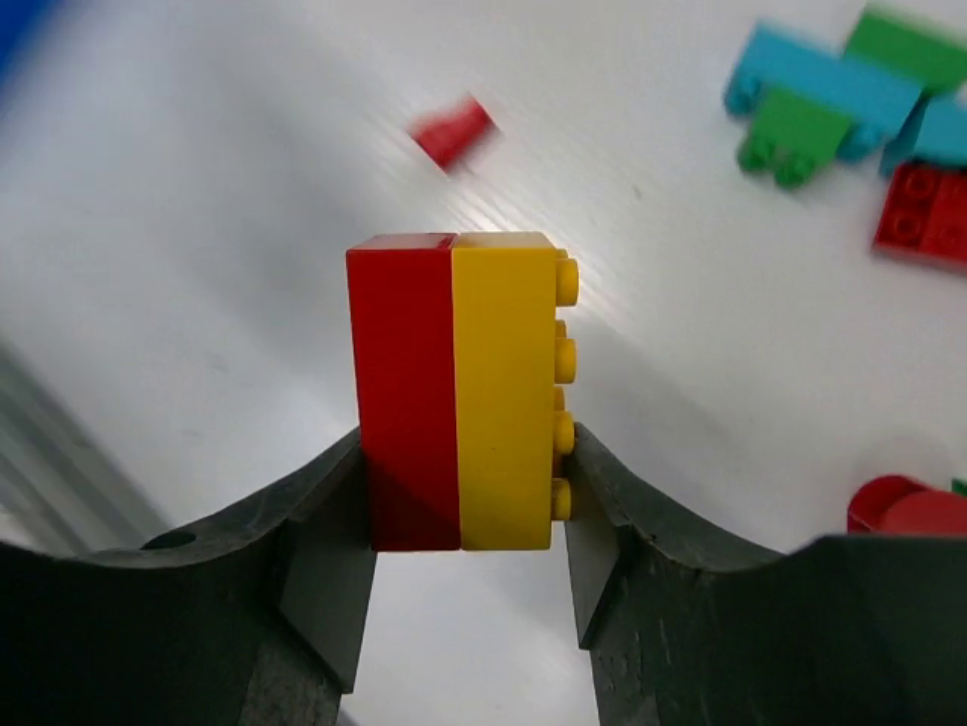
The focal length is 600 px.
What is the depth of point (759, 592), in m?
0.043
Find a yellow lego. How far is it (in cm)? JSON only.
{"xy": [515, 279], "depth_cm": 9.9}
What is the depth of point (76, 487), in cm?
32.6
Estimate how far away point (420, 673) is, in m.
0.283
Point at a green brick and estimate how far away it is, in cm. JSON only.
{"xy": [793, 139], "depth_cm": 21.8}
